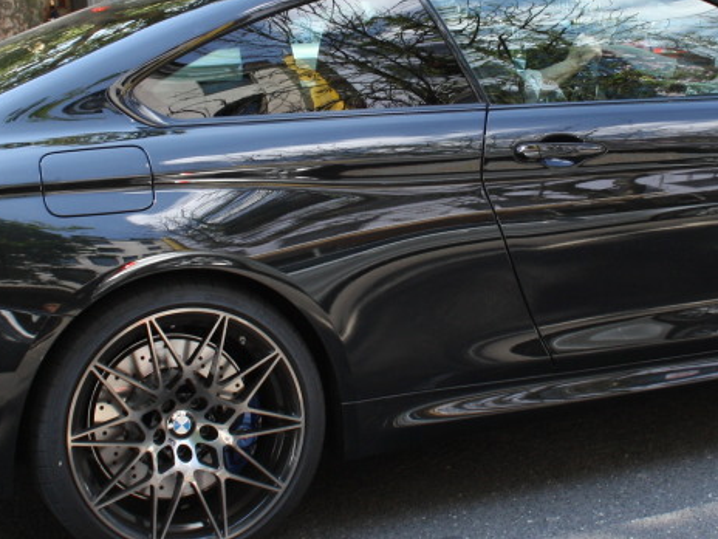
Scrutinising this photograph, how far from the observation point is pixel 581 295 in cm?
449

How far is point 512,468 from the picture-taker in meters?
4.86

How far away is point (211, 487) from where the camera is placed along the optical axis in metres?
4.20

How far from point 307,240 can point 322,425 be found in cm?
48

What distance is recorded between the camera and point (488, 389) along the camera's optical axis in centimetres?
444

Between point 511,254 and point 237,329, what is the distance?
772 mm

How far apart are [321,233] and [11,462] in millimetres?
938

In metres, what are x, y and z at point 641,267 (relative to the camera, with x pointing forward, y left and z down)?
(4.55, -0.78, -0.01)

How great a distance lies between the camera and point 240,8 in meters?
4.39

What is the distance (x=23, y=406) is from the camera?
4034 millimetres

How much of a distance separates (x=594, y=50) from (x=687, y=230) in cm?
59

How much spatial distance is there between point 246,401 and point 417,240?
60 centimetres

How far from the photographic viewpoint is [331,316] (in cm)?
421

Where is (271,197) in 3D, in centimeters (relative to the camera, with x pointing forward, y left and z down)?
(417, 22, -18)

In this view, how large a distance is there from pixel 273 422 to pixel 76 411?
50 centimetres

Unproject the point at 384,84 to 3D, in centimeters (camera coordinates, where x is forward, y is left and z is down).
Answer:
(444, -7, -50)

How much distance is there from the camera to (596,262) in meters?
4.49

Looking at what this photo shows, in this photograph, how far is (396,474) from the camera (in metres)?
4.90
